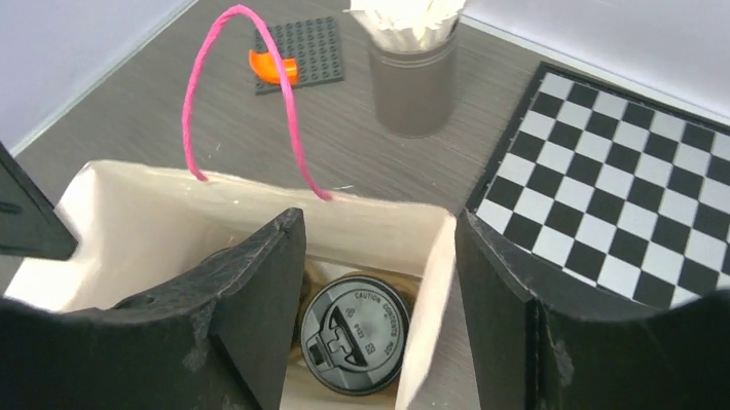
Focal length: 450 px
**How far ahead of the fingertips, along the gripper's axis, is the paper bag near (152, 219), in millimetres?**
94 mm

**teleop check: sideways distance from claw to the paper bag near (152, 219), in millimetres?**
166 mm left

